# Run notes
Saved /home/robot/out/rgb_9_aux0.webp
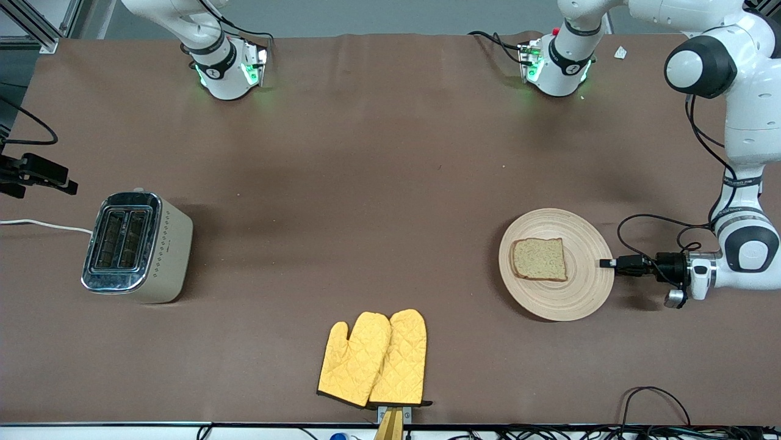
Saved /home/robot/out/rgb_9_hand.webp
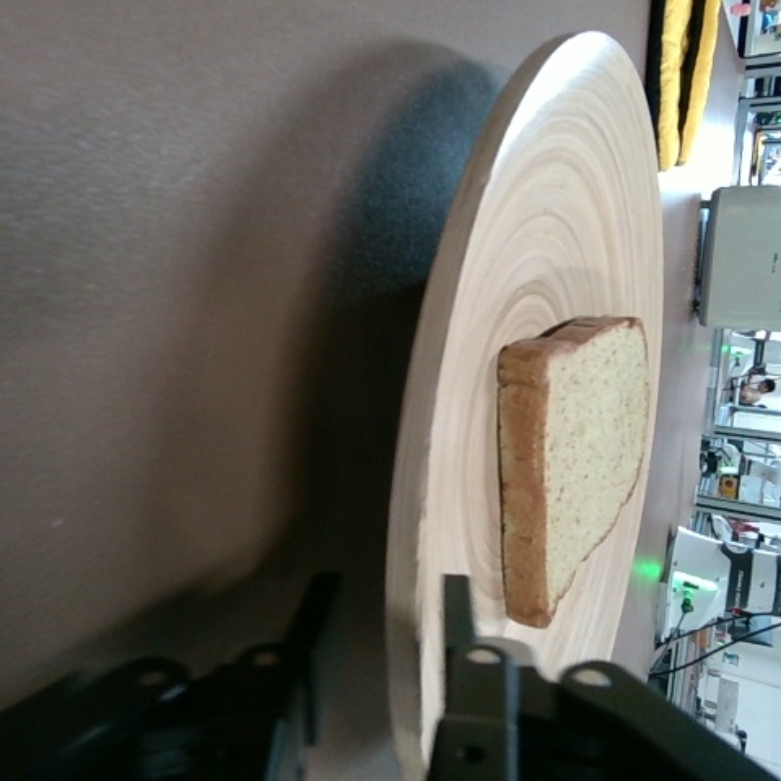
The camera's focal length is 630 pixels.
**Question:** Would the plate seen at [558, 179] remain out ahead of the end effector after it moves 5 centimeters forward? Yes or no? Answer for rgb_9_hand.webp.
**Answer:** Yes

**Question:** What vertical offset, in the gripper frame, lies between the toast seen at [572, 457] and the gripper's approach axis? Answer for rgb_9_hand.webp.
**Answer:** Up: 2.7 centimeters

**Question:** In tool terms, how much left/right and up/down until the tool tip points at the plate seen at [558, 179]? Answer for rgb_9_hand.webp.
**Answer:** Right: 5.9 centimeters / up: 13.8 centimeters

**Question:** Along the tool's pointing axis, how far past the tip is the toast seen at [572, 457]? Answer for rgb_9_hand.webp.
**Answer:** 10.7 centimeters

